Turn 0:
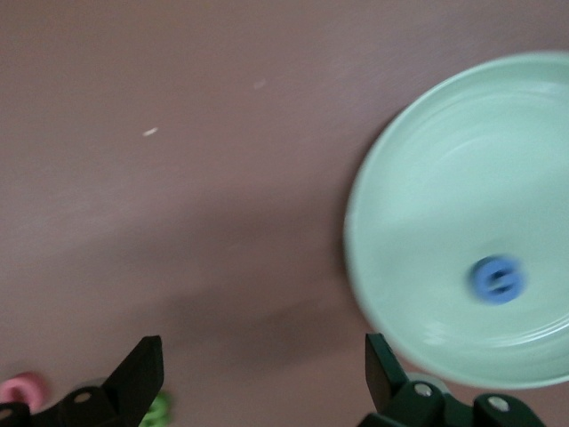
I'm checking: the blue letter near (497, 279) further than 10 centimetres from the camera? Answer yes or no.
yes
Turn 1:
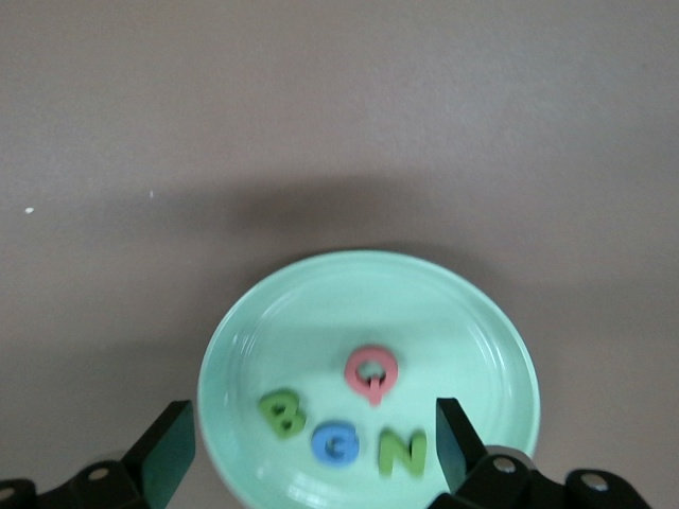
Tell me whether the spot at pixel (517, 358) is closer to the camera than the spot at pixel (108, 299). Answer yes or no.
yes
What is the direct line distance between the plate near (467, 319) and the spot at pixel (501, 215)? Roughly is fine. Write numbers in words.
six centimetres
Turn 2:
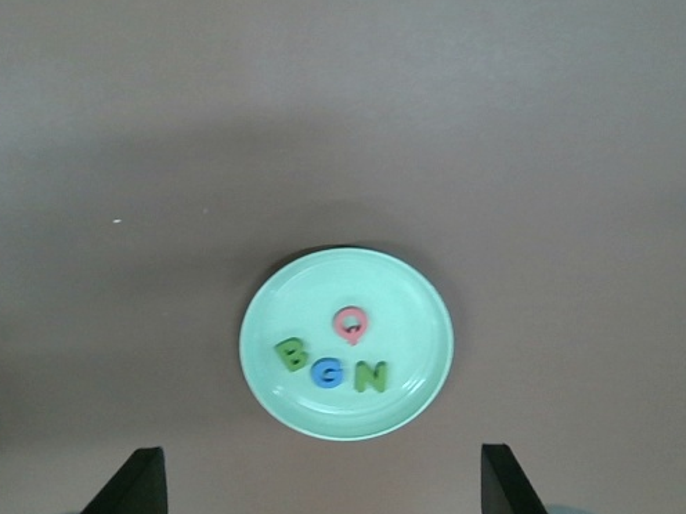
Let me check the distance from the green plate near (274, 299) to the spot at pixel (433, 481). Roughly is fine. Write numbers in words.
twenty-seven centimetres
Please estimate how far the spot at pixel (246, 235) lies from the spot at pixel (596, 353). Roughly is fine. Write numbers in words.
thirty-seven centimetres
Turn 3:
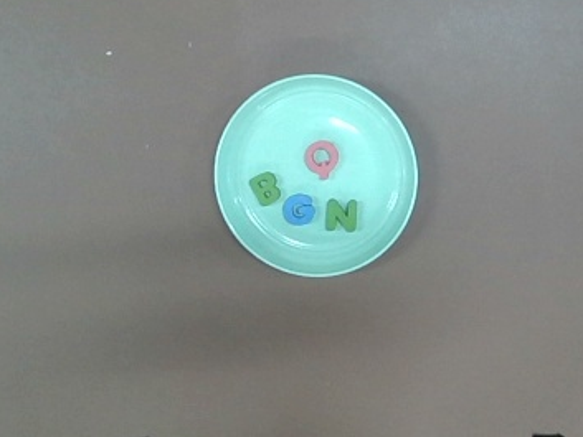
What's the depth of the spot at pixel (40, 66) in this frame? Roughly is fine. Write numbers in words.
sixty-seven centimetres
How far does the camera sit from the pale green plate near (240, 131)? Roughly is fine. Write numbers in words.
sixty-four centimetres
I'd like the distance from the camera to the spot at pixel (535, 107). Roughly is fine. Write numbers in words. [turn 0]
twenty centimetres
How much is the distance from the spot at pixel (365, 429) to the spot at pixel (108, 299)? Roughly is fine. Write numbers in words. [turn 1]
nineteen centimetres
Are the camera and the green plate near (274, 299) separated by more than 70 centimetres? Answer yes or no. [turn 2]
no
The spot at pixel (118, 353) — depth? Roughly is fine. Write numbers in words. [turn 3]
seventy-one centimetres
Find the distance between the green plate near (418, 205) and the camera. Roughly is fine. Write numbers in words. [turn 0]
twenty-two centimetres
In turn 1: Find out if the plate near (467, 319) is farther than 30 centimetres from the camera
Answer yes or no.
no
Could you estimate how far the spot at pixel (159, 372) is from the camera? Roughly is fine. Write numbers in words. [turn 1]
twenty-seven centimetres
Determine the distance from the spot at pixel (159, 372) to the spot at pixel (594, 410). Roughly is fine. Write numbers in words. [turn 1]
twenty-eight centimetres
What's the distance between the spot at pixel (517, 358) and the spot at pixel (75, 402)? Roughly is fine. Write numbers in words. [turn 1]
twenty-nine centimetres
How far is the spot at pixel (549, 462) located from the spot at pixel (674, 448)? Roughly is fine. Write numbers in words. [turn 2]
fourteen centimetres
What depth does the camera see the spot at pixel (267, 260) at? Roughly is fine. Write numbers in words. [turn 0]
twenty-four centimetres
